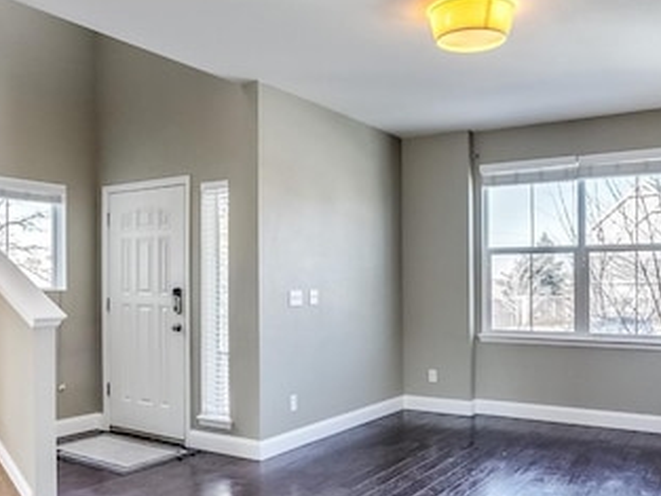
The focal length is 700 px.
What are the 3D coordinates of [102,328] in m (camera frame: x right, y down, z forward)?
(-1.93, 0.68, 5.76)

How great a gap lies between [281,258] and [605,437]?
2857 millimetres

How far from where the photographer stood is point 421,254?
661cm

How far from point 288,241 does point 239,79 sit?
1.19 meters

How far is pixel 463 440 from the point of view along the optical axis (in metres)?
5.33

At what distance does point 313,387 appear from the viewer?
5.35 m

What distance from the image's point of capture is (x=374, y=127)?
20.7 feet

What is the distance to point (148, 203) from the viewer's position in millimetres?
5493

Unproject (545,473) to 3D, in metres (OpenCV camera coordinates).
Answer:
(1.37, 1.45, 4.43)

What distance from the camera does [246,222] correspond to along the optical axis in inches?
193

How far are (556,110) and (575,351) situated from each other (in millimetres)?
1997

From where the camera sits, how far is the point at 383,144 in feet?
21.2

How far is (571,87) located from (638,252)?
160 cm

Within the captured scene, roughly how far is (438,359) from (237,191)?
8.75ft

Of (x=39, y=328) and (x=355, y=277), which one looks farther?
(x=355, y=277)

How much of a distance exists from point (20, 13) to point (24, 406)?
3480 mm

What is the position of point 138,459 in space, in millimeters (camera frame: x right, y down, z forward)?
(-1340, 1470, 4701)

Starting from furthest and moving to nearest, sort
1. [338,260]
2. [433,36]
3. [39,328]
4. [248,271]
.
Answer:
[338,260] > [248,271] > [433,36] > [39,328]

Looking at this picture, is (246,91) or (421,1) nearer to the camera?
(421,1)

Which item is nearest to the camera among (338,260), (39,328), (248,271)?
(39,328)

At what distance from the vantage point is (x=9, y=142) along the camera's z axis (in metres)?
5.21

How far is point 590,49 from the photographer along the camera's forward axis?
4.24 meters
